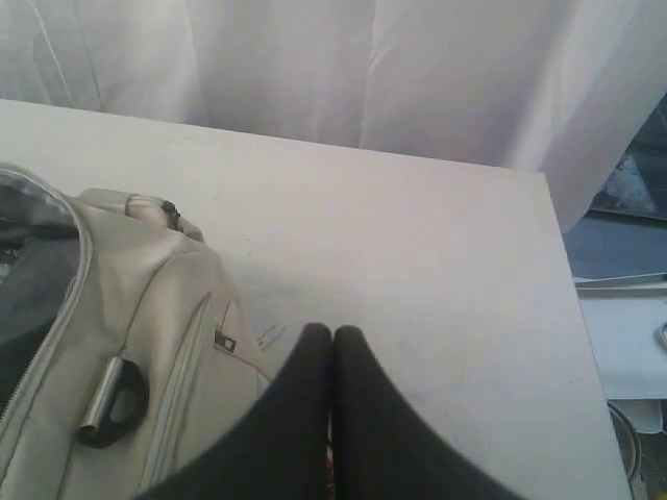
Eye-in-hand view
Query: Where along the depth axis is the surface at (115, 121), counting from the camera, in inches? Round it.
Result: 29 inches
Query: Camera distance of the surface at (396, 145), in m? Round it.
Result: 0.82 metres
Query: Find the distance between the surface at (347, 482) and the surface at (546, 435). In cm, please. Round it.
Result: 49 centimetres
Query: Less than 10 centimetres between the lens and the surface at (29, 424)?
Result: no
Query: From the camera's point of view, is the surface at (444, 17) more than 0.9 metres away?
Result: no
